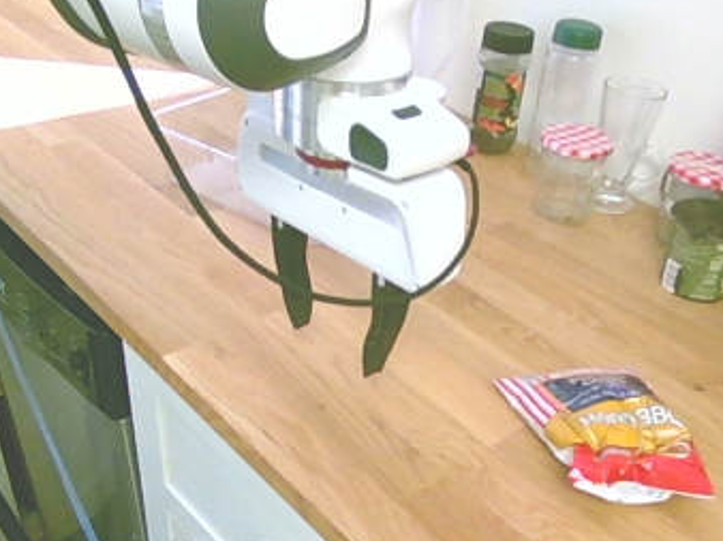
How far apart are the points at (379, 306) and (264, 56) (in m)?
0.211
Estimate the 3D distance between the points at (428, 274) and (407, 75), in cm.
12.4
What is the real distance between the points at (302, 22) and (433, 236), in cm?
15.2
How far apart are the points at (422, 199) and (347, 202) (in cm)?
7.2
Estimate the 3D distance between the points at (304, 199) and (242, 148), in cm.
7.2
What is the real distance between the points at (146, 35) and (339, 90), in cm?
11.5
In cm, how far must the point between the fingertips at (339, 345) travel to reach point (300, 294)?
5.1
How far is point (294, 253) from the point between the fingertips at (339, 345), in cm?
8.0
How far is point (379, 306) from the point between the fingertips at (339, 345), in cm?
8.4
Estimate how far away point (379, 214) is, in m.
0.537
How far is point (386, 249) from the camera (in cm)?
54.5
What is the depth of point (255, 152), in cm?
60.7
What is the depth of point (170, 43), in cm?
43.0
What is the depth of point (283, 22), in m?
0.407
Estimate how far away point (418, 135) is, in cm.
49.5
